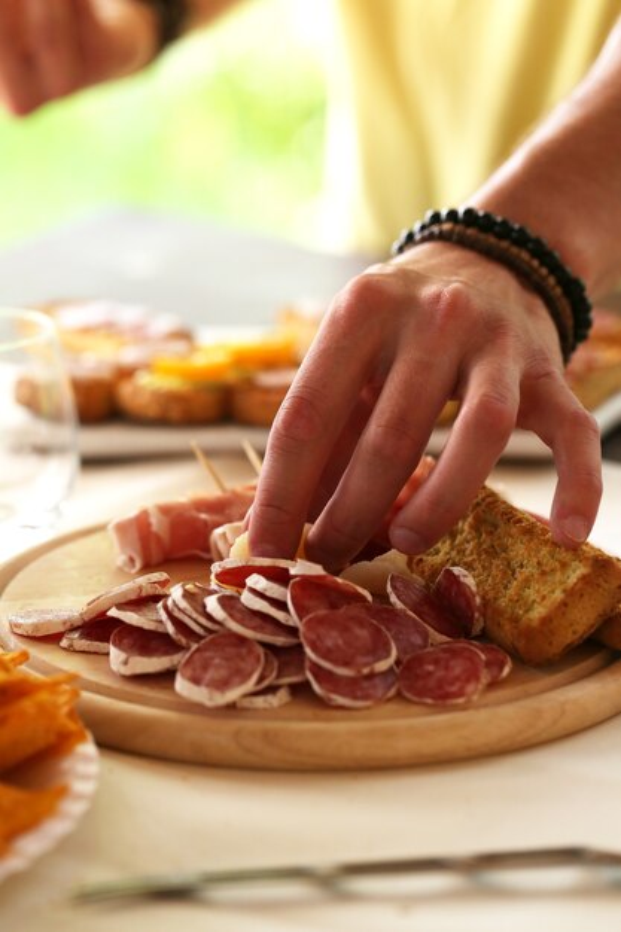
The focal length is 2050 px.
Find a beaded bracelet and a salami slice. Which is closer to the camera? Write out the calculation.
Beaded bracelet: pixel (514, 259), depth ≈ 76.6 cm
Salami slice: pixel (347, 642), depth ≈ 64.6 cm
Comparison: 64.6 < 76.6
Closer to the camera: salami slice
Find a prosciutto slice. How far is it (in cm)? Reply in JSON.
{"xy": [176, 527], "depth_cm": 77.2}
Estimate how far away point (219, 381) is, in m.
1.01
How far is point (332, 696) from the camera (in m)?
0.64
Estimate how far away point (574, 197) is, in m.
0.81
